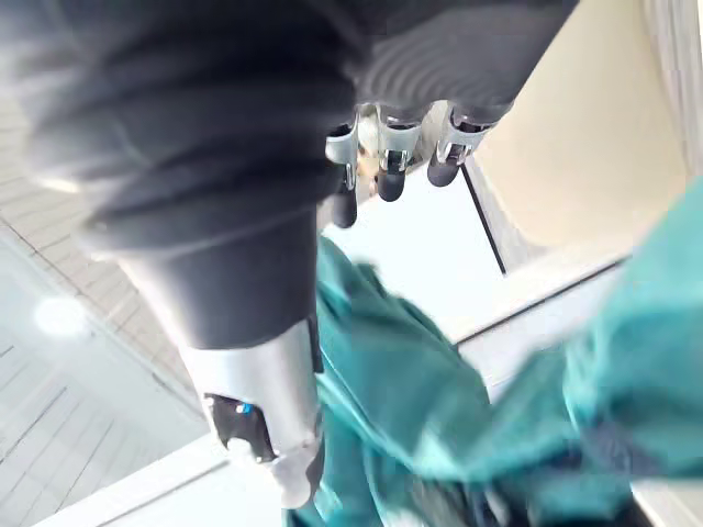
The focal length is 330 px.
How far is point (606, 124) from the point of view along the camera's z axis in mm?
370

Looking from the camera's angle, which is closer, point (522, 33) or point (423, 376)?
point (522, 33)

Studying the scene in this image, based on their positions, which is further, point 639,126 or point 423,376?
point 639,126

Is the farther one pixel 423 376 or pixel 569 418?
pixel 423 376

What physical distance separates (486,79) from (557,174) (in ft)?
1.289

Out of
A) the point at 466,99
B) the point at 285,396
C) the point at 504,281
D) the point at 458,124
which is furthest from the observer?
the point at 504,281

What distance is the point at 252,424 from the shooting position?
0.199 feet

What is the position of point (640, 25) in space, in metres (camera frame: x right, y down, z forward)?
(0.306, -0.255, 0.333)

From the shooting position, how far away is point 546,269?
1.746 feet

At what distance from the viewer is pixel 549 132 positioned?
38.6cm

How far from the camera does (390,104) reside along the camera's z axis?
0.089 meters

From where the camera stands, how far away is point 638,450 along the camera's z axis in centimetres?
9.9

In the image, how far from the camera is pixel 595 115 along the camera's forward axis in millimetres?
369

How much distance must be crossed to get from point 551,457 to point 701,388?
5.3cm

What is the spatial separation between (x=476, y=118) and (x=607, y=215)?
1.274ft

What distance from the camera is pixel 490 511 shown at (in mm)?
121

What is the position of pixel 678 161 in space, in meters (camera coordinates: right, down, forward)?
(0.373, -0.124, 0.365)

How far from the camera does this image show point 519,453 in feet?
0.371

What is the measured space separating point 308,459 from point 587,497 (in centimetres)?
10.8

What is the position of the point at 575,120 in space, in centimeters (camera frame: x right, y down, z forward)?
(26.0, -17.3, 37.5)

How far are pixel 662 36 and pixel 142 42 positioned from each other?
19.19 inches

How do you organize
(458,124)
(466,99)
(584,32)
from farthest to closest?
1. (584,32)
2. (458,124)
3. (466,99)

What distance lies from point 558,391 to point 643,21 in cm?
43.2
